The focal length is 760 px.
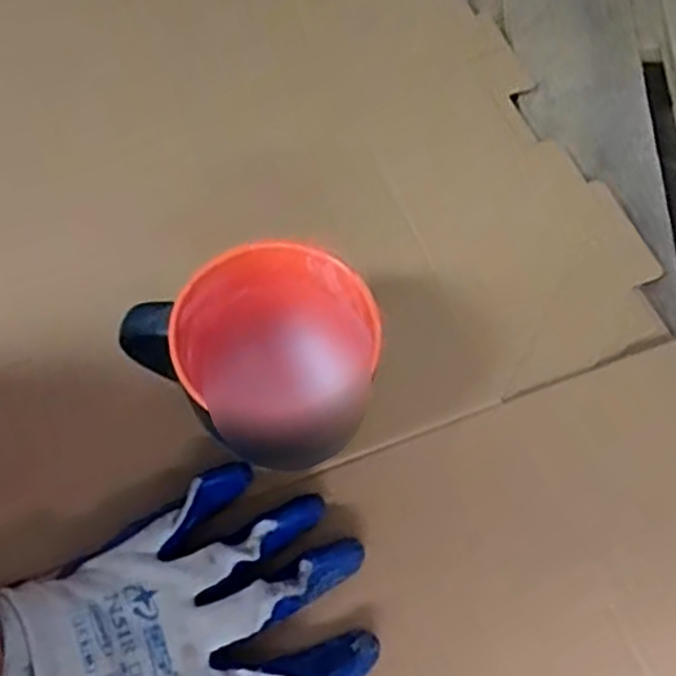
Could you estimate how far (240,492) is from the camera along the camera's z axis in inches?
15.10

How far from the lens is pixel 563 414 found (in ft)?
1.364

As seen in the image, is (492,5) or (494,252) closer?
(494,252)

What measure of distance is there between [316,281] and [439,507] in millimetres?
132

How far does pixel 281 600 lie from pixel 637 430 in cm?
21.2

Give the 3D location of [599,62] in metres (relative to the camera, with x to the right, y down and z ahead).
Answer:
(0.185, -0.195, 0.544)

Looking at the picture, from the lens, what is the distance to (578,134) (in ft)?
1.675

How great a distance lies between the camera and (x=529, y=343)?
432 millimetres

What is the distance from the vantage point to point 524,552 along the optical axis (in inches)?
15.04

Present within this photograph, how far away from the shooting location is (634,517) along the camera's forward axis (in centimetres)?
39.3

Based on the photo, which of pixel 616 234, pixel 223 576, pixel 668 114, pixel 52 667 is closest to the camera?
pixel 52 667

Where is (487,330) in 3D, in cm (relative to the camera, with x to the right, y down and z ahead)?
(8.4, -0.4, 43.1)

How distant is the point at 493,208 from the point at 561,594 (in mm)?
226

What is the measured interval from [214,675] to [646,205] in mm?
378

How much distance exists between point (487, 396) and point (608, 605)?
0.392ft

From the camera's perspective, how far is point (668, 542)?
389 millimetres

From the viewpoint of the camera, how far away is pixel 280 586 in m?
0.345

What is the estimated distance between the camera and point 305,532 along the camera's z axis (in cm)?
37.2

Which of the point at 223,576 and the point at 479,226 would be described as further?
the point at 479,226

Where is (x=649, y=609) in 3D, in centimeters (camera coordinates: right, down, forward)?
(15.3, 13.3, 37.3)

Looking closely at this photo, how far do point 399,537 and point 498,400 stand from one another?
93mm

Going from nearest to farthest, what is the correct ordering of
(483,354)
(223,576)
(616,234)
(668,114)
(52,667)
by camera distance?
(52,667)
(223,576)
(483,354)
(616,234)
(668,114)

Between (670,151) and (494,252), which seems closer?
(494,252)
